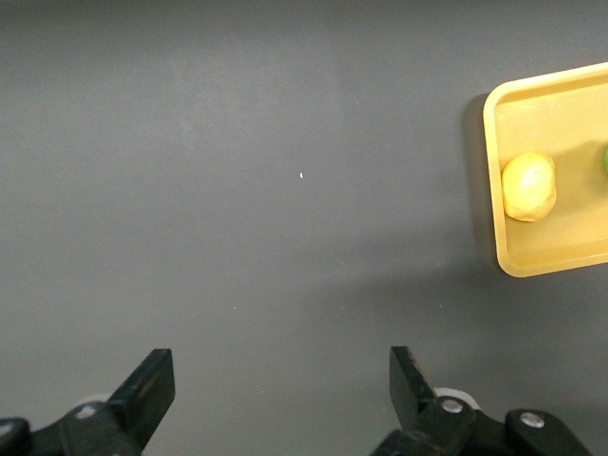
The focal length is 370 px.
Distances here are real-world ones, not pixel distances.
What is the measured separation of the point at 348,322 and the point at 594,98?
45.9 cm

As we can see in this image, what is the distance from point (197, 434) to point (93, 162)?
0.449m

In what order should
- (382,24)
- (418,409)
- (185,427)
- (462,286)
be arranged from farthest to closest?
1. (185,427)
2. (462,286)
3. (382,24)
4. (418,409)

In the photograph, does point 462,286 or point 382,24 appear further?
point 462,286

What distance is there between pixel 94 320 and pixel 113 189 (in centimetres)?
20.4

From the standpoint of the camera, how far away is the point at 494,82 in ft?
1.633

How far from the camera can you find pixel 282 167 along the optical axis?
20.44 inches

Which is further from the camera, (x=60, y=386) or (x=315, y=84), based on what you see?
(x=60, y=386)

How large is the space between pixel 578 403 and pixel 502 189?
0.378m

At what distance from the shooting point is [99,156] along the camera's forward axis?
0.519 metres

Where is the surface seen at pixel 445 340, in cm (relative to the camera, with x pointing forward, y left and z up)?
(56.0, -21.5, -17.2)

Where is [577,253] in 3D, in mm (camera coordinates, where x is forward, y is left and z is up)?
(516, -387, -36)

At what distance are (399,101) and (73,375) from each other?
639 mm

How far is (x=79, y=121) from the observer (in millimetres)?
511

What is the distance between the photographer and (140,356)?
1.865 feet

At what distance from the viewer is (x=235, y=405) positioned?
58.1cm

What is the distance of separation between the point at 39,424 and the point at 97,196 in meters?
0.388

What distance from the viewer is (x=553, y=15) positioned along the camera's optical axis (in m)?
0.484

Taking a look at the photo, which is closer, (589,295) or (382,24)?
(382,24)

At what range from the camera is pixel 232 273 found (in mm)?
545

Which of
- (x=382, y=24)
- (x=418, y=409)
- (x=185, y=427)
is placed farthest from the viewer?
(x=185, y=427)

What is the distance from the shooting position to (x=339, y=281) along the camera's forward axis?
546 mm

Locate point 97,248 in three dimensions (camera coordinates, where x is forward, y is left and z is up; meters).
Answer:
(0.541, 0.303, -0.029)
